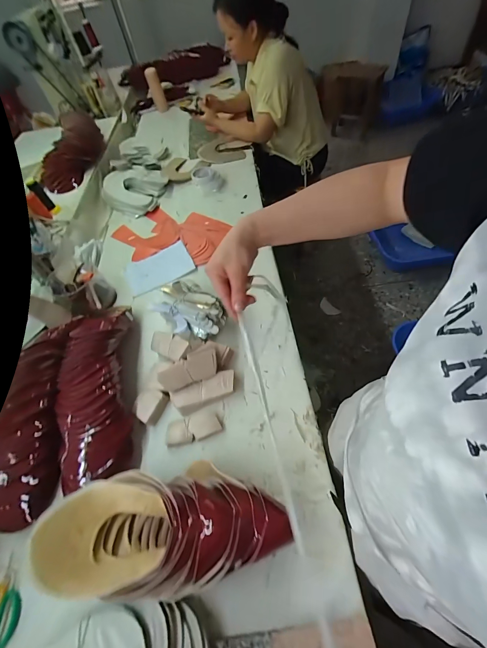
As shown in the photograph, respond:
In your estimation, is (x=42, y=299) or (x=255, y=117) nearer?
(x=42, y=299)

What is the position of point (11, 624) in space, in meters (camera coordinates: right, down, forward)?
(-0.415, 0.538, 0.518)

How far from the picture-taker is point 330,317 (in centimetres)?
159.8

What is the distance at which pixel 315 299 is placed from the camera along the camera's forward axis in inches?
66.32

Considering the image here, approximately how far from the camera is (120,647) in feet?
1.436

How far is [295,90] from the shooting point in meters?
1.242

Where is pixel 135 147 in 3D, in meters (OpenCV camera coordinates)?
(-0.505, -0.824, 1.350)

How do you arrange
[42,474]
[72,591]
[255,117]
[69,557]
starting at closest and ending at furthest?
1. [72,591]
2. [69,557]
3. [42,474]
4. [255,117]

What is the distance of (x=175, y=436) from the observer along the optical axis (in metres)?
0.631

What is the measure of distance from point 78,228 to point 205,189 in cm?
50.3

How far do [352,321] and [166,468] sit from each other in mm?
1261

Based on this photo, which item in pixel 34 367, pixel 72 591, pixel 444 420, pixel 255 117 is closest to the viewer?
pixel 444 420

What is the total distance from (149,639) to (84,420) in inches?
14.49

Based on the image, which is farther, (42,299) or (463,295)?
(42,299)

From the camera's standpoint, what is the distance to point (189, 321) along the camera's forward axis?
0.746 m

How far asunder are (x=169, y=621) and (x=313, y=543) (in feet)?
0.840

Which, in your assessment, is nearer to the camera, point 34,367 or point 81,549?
point 81,549

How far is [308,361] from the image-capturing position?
1.454 metres

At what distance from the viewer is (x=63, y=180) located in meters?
1.149

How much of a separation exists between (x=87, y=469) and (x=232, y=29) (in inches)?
58.25

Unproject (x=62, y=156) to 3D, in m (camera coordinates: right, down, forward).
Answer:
(-0.721, -0.667, 1.151)

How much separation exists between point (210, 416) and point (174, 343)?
201 millimetres

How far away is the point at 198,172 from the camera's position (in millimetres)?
1160
